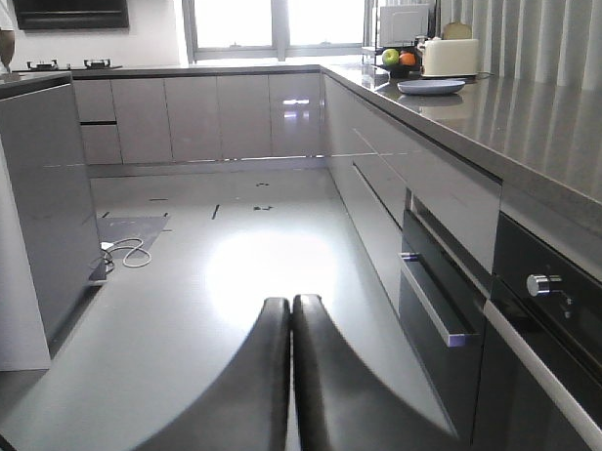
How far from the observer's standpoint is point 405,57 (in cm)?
218.9

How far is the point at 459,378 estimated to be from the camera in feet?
3.698

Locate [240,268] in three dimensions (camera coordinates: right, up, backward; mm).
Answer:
(-281, -202, -2259)

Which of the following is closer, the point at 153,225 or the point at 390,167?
the point at 390,167

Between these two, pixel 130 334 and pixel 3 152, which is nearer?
pixel 3 152

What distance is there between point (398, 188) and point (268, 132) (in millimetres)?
2432

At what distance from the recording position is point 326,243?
8.258ft

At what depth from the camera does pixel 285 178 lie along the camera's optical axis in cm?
371.5

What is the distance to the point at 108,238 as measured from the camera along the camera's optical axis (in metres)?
2.663

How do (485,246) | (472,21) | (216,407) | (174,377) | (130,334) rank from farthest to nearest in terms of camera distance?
(472,21) > (130,334) > (174,377) > (485,246) > (216,407)

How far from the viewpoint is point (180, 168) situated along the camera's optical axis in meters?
3.899

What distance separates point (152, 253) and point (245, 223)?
23.36 inches

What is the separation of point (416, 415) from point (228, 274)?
7.125ft

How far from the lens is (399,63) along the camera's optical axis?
2198 millimetres

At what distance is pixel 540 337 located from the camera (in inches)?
29.37

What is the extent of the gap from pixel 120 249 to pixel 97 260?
1.224 feet

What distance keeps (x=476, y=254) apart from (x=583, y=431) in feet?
1.339

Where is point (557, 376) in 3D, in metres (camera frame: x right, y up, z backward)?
(0.345, -0.203, -0.675)

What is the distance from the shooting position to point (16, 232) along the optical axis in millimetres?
1455

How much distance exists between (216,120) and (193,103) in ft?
0.710

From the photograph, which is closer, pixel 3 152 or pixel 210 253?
pixel 3 152

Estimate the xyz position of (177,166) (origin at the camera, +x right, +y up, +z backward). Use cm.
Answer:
(-100.3, 48.1, -389.4)

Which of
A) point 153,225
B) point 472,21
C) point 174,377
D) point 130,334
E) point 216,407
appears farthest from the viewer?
point 153,225
